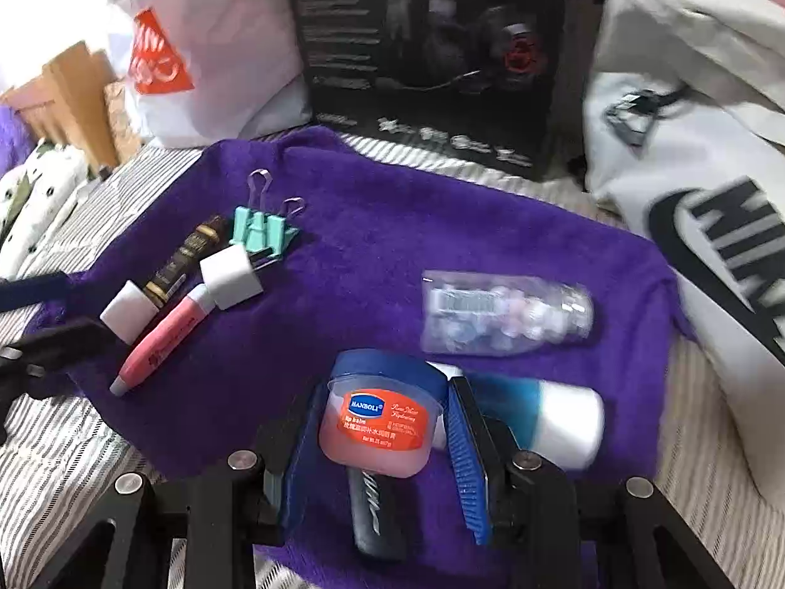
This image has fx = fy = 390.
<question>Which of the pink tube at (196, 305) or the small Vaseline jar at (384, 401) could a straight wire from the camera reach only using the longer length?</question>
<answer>the pink tube</answer>
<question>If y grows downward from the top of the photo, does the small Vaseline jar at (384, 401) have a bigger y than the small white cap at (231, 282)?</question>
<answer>yes</answer>
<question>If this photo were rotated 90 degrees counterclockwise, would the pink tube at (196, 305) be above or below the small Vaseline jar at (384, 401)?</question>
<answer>below</answer>
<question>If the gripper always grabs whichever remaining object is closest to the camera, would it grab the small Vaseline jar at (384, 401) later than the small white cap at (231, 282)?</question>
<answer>no</answer>
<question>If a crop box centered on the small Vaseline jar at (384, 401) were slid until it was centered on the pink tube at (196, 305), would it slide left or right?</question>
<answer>left</answer>
